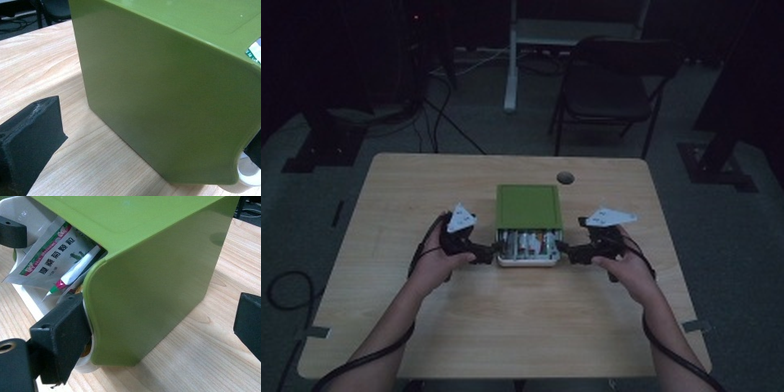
Question: Is the white drawer @ (85, 363) less than 0.2 m away from where the picture was taken?
Answer: Yes

Question: Check if the surface at (188, 277) is closer to camera than the box wall @ (152, 290).
Answer: No

Question: Would the surface at (146, 220) be more than 0.2 m from the camera in this shot?
Answer: No

Question: I'd like to know which is nearer the camera: the surface at (224, 212) or the surface at (224, 340).
Answer: The surface at (224, 212)

